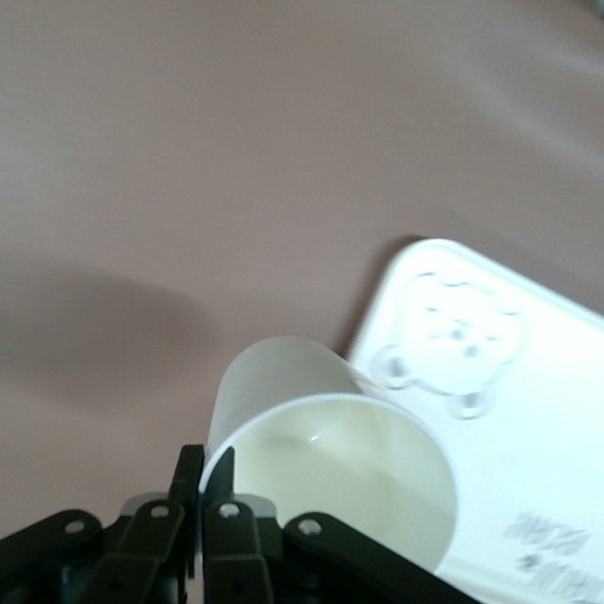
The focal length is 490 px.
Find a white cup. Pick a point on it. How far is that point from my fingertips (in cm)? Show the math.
Where the fingertips would meet: at (206, 491), depth ≈ 16.4 cm
White cup: at (334, 459), depth ≈ 20.2 cm
Forward = object depth − fingertip depth = 20.2 − 16.4 = 3.8 cm
Right of the fingertips ≈ 5.1 cm
Down from the fingertips ≈ 0.1 cm
Distance = √(forward² + right² + down²) = √(3.8² + 5.1² + 0.1²) = 6.4 cm
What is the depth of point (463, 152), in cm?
31.6
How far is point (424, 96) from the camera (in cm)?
30.8
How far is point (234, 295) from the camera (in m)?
0.30
